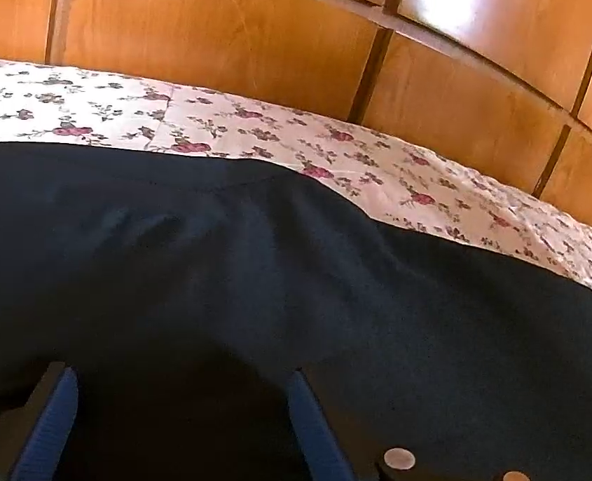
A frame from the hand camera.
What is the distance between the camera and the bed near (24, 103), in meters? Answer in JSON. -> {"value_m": 0.282}
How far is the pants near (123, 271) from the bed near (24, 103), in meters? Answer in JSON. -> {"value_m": 0.243}
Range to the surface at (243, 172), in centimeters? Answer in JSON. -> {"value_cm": 21.5}
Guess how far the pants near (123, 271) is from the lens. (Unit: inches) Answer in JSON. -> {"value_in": 5.5}
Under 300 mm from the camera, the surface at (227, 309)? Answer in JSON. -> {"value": true}
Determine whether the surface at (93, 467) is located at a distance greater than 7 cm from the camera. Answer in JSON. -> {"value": true}
